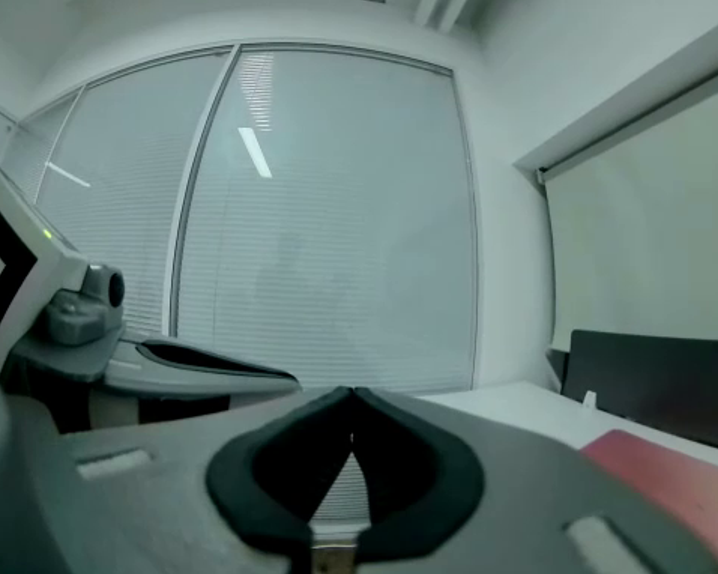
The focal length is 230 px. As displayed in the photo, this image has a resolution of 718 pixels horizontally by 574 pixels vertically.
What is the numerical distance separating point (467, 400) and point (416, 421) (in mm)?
832

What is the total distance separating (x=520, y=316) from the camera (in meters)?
0.88

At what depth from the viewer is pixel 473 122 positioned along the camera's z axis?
2.940ft

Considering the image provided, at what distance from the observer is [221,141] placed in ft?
2.42

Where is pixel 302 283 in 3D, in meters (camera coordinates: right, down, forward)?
(-0.196, -0.012, 0.772)

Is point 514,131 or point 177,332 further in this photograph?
point 514,131

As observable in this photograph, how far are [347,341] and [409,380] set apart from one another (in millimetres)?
280

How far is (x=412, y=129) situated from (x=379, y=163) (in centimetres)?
25.5

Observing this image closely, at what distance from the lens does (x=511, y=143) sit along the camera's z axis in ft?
2.96

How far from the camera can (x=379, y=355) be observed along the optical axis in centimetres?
80.1

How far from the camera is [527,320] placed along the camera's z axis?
2.907 feet

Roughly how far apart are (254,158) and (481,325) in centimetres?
112.2

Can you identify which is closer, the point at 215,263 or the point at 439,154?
the point at 215,263

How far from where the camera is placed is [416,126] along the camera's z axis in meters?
0.87

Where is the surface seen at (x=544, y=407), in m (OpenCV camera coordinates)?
(0.612, 0.406, 0.585)

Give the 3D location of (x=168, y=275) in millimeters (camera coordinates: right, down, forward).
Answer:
(-689, -33, 675)

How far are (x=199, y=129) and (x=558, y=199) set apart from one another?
5.367 ft

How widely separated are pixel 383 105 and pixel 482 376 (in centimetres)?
125.6

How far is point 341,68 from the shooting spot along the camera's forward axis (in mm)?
830

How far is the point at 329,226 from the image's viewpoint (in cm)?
79.3

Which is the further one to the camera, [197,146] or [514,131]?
[514,131]
